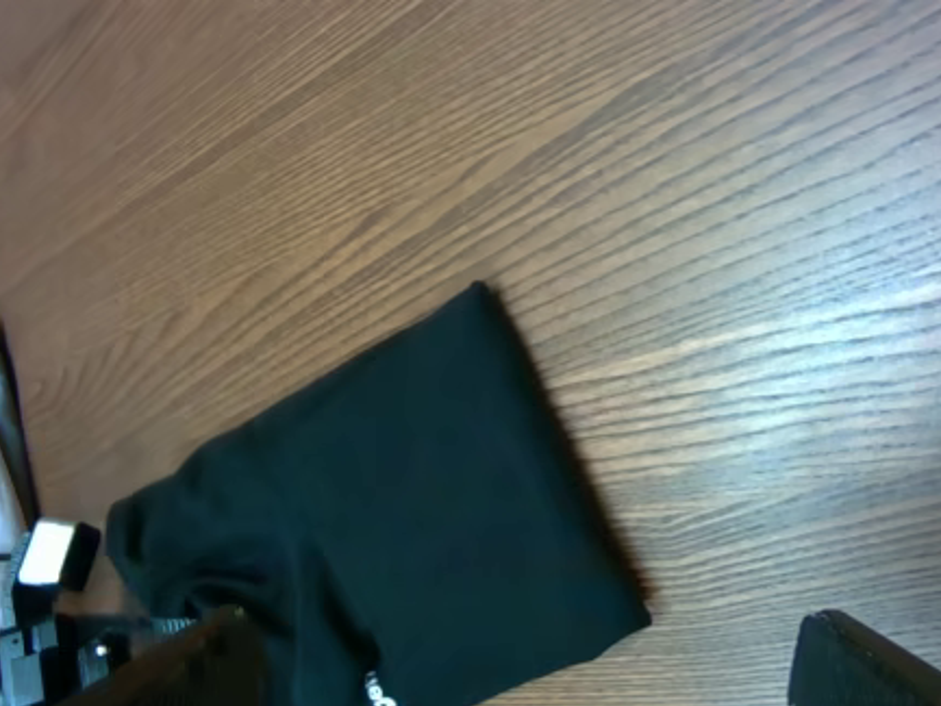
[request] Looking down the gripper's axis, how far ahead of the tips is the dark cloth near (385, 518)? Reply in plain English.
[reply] For the fingertips to be even with the dark cloth near (385, 518), the arm must advance 9.2 in.
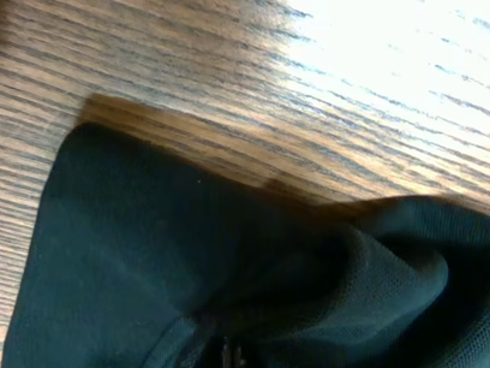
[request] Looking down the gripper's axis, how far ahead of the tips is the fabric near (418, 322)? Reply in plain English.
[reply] For the fingertips to be even with the fabric near (418, 322), the arm must advance 1.1 in.
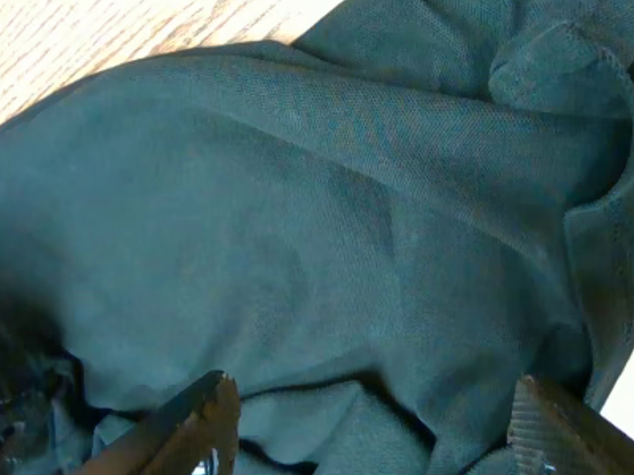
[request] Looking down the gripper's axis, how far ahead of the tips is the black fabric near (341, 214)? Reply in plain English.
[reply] For the fingertips to be even with the black fabric near (341, 214), the arm must advance 4.0 in.
